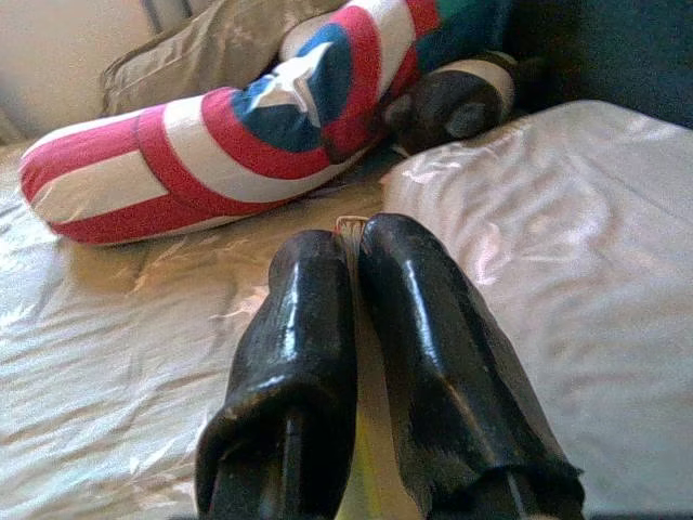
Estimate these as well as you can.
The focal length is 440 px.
**Say the depth of the surface at (136,87). Answer in a sentence.**
In camera coordinates, the surface at (136,87) has a depth of 43.7 inches.

**Measure how much further back the surface at (335,193) is relative to the surface at (613,364). Answer in a sentence.**
The distance from the camera to the surface at (335,193) exceeds that to the surface at (613,364) by 16.7 inches.

**I need to know: is the surface at (318,196) nearer the camera than the surface at (155,298) is? Yes or no?**
no

**Camera-to-surface at (135,191) range? Answer in a sentence.**
The surface at (135,191) is at a depth of 25.5 inches.

**Tell me if the surface at (222,291) is nearer to the camera than 11 inches. Yes or no?**
no

